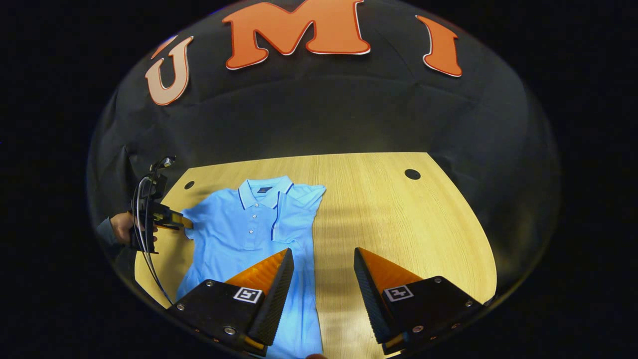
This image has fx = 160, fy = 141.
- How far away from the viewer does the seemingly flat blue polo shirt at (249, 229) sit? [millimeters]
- Depth: 326 millimeters.
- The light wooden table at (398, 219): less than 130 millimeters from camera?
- No
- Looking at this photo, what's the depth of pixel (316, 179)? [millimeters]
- It's 453 millimeters away.
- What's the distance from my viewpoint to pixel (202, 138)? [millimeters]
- The camera is 456 millimeters from pixel (202, 138).
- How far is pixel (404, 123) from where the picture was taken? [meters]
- Somewhere near 0.414 meters.
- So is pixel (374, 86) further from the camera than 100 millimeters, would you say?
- Yes
